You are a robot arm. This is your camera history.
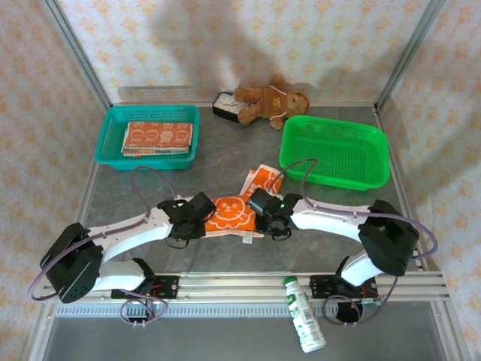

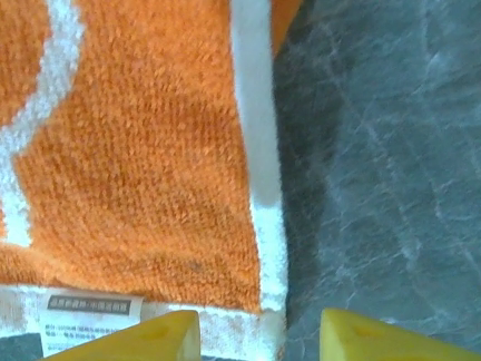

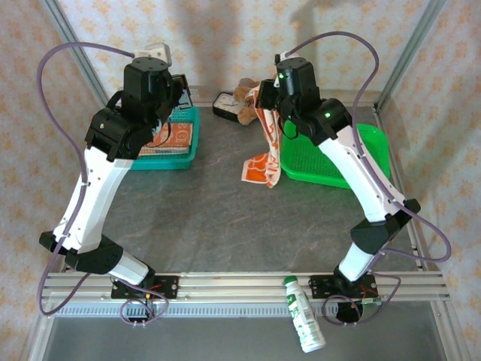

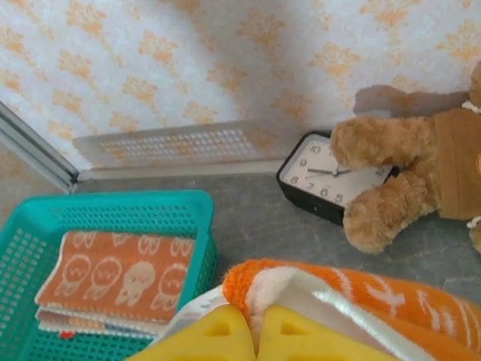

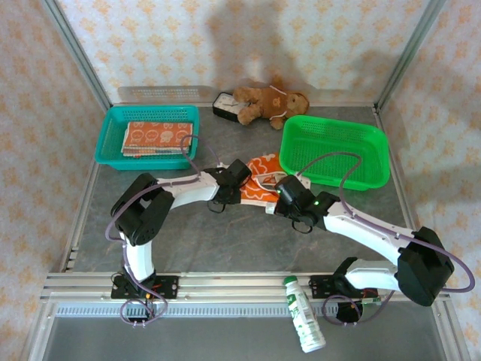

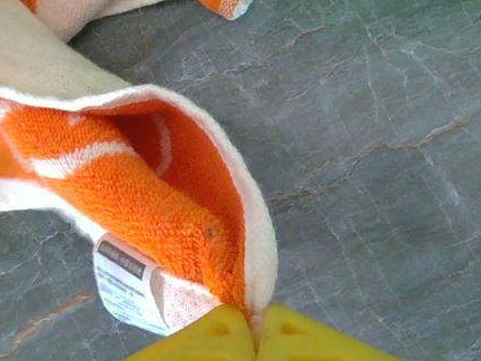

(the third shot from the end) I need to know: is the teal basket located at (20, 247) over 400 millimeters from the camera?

Yes.

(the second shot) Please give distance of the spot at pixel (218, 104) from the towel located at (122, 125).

25 millimeters.

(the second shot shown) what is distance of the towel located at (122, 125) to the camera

107 millimeters.

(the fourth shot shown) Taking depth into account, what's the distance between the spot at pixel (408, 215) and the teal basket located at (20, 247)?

554 millimeters.

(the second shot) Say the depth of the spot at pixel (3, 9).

103 millimeters.

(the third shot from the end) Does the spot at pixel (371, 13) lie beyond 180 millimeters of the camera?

Yes.

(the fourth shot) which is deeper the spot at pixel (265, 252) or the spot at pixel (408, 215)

The spot at pixel (265, 252).

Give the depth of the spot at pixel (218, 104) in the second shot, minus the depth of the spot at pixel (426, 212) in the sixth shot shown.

-54 millimeters.

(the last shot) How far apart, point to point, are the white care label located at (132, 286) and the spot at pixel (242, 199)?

38 millimeters.

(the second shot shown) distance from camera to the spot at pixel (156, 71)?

101 millimeters.

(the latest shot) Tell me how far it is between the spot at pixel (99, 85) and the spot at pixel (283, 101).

71 millimeters.

